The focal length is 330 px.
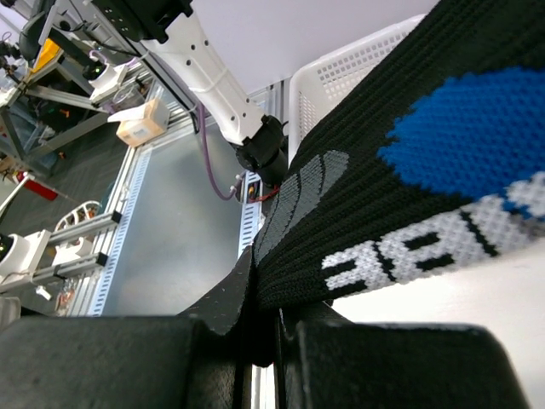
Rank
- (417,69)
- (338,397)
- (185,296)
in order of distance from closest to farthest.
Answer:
(338,397) → (417,69) → (185,296)

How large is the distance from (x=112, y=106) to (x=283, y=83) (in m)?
0.78

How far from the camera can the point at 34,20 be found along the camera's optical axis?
2.215 feet

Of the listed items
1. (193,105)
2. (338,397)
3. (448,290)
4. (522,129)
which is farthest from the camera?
(193,105)

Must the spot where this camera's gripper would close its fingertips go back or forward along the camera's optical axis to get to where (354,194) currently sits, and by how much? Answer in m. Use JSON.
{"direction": "back", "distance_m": 0.072}

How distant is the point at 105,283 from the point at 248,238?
0.38 metres

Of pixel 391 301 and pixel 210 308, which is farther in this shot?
pixel 391 301

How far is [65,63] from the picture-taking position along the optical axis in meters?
2.45

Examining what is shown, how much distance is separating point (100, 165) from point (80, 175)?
276mm

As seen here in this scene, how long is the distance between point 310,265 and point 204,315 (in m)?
0.03

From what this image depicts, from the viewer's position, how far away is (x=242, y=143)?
525 millimetres

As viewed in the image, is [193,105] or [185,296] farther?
[193,105]

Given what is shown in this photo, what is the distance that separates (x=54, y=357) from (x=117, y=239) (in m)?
0.87

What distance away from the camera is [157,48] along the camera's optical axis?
0.40 metres

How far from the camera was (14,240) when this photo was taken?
886mm

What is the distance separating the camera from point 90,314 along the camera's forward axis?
2.362 ft

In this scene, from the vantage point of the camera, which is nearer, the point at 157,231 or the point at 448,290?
the point at 448,290

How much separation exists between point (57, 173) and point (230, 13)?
341.4 centimetres

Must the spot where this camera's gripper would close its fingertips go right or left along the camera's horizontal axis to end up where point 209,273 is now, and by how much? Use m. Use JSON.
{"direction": "left", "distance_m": 0.112}

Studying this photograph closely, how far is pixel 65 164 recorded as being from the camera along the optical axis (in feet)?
11.12

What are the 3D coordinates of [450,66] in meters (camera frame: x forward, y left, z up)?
(0.067, -0.036, 0.029)

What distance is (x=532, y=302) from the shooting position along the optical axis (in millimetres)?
363

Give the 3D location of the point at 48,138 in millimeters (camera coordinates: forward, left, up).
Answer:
(3305, 2237, 690)

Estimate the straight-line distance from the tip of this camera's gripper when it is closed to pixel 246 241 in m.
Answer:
0.47

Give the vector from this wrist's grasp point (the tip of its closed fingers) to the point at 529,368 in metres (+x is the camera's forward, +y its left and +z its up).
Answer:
(0.189, -0.266, -0.144)

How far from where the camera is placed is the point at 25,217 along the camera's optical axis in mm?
3212

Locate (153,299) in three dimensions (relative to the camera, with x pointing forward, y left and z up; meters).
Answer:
(0.655, 0.234, -0.181)
